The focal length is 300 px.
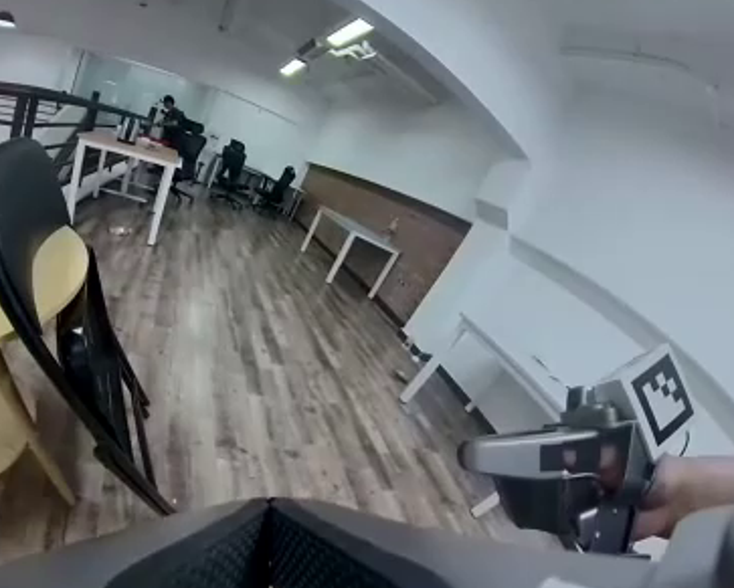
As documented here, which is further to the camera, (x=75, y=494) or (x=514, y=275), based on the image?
(x=514, y=275)

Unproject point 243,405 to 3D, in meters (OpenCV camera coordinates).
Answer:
(-0.548, 0.504, 1.241)

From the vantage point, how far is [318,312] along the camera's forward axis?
2803 mm

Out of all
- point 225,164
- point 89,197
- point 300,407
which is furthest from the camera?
point 225,164

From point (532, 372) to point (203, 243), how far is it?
295.6 centimetres

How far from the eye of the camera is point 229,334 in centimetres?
166.9

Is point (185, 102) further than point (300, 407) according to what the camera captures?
Yes

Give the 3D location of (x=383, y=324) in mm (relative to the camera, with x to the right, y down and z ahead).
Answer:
(187, 338, 3542)

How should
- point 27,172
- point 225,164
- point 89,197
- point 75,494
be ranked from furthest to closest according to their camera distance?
point 225,164
point 89,197
point 75,494
point 27,172

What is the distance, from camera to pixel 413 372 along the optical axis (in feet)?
9.18

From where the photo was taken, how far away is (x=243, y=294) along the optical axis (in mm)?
2269

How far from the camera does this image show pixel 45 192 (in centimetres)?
33.8

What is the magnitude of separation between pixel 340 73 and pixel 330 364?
5.96 meters

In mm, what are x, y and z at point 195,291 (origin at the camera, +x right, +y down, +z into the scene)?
(-1161, -49, 1879)

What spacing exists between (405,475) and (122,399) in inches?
56.09

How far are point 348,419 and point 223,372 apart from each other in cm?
74.8

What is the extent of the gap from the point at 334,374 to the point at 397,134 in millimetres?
4227

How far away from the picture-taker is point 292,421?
1343 mm

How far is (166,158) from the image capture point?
6.553ft

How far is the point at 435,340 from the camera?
312.2cm

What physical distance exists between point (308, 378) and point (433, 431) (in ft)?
3.31

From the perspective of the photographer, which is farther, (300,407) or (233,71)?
(233,71)

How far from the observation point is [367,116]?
5.66 metres
